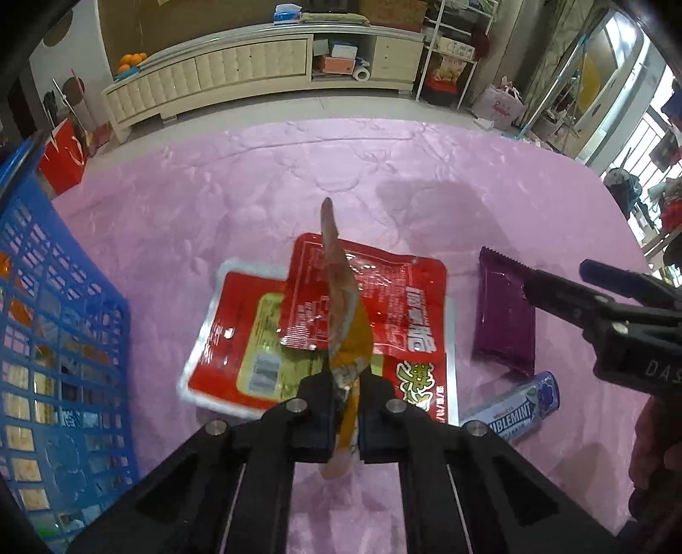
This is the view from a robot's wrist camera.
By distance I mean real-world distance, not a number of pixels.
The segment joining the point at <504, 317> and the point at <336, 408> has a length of 13 cm.
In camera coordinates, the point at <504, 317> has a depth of 14 cm.
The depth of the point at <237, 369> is 12 cm.
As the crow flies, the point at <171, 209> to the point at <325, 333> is 15 cm.
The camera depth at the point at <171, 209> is 16 cm.
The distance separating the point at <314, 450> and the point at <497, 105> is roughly 166 cm.
